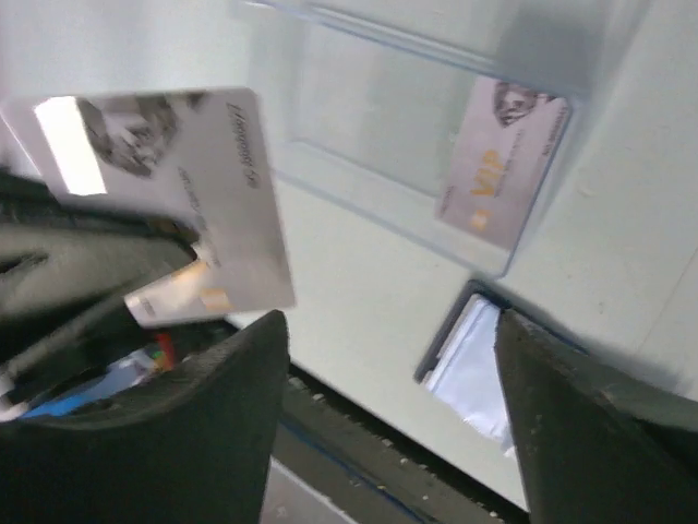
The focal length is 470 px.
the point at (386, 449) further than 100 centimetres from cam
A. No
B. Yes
A
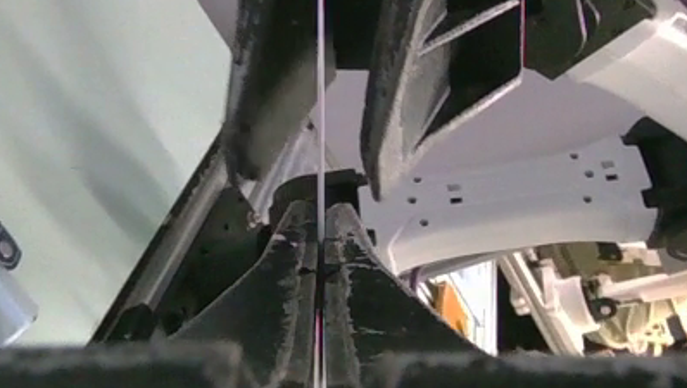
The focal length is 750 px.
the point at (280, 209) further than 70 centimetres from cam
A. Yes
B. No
B
